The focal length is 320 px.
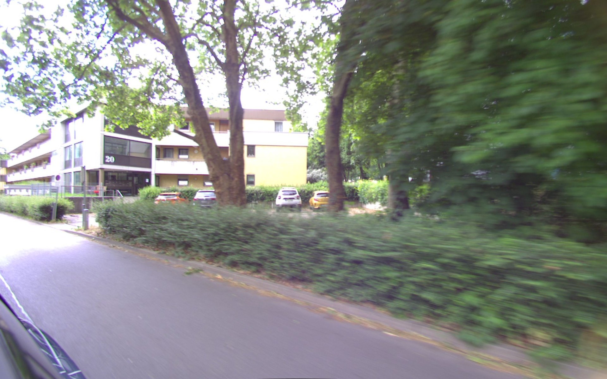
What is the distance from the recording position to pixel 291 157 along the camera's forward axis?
30266 millimetres

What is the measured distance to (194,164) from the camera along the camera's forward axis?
30975 millimetres

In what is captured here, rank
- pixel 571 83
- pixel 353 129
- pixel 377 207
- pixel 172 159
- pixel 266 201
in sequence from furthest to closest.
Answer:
1. pixel 172 159
2. pixel 353 129
3. pixel 377 207
4. pixel 266 201
5. pixel 571 83

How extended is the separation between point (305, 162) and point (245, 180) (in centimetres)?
2151

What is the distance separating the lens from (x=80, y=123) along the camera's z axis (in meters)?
30.7

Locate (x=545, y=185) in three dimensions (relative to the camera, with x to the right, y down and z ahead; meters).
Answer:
(2.91, -0.03, 3.71)

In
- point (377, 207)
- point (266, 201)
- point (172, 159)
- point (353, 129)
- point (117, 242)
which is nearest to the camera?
point (266, 201)

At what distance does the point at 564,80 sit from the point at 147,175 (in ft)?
117

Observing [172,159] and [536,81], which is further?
[172,159]

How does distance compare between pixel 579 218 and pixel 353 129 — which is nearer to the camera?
pixel 579 218

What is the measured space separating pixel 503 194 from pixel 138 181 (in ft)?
114

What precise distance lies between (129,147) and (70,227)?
2047 cm

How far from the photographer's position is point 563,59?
2.33 m

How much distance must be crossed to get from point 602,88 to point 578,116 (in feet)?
0.86

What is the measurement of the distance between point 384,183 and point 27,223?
2129cm

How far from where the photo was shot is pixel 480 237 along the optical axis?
11.1ft

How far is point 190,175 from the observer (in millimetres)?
30888

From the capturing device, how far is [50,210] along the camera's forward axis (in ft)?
53.4

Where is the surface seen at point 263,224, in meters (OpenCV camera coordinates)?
(-0.58, 0.58, 5.20)

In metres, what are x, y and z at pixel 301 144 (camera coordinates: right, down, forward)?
(0.21, -4.11, 30.30)

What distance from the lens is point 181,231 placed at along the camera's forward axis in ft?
21.0

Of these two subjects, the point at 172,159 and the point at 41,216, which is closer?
the point at 41,216

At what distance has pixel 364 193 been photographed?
2548 cm
